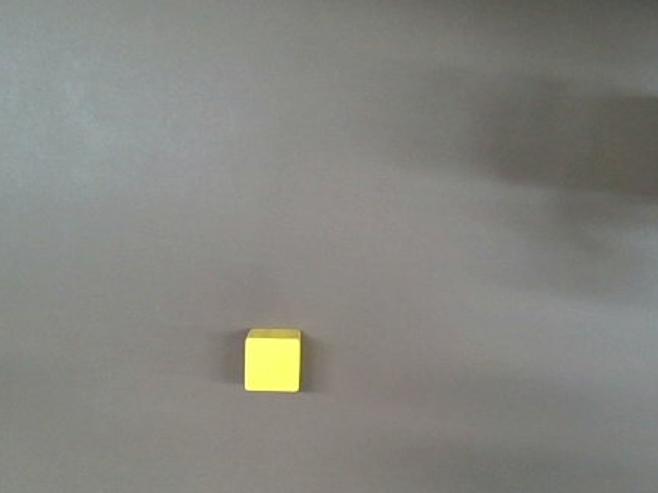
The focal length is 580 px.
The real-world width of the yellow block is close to 1.9 in.
